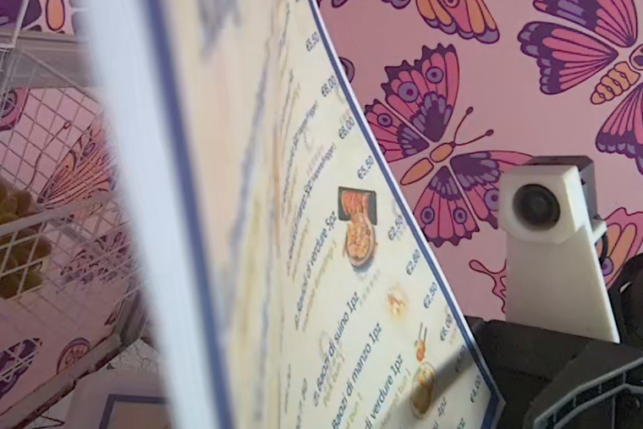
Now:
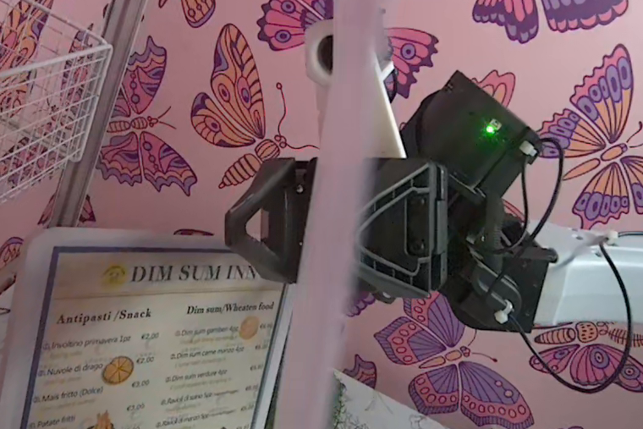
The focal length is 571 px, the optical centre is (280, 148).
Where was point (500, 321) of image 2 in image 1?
moved
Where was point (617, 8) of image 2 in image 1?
out of view
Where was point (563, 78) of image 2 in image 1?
out of view
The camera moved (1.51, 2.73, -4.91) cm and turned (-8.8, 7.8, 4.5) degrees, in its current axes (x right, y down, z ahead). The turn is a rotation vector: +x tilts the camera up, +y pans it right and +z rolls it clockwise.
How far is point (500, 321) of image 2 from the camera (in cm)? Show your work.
In image 1: it moved, so can't triangulate
Depth by eye ≈ 37.1 cm
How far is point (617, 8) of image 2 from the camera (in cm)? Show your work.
In image 1: out of view, so can't triangulate
Depth by eye ≈ 70.0 cm
